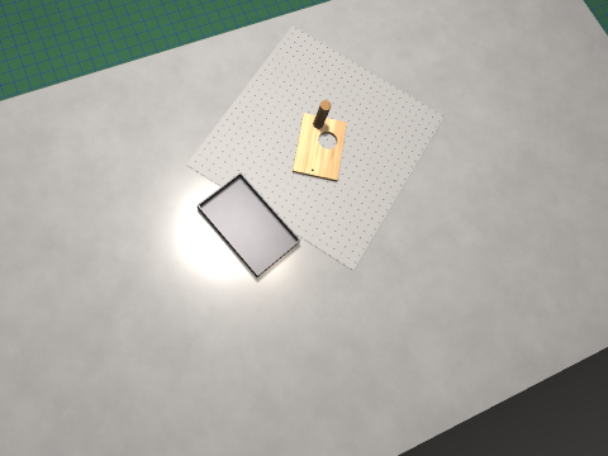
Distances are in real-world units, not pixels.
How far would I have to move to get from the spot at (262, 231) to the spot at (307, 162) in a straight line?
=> 15.3 centimetres
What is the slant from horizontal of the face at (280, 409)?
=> 0 degrees
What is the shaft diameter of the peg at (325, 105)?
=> 1.9 centimetres
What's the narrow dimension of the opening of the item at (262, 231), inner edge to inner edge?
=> 9.3 centimetres
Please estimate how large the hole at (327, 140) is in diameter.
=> 3.6 centimetres
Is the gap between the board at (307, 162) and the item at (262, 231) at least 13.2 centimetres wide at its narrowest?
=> No
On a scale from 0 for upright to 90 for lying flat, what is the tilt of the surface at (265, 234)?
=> 90 degrees
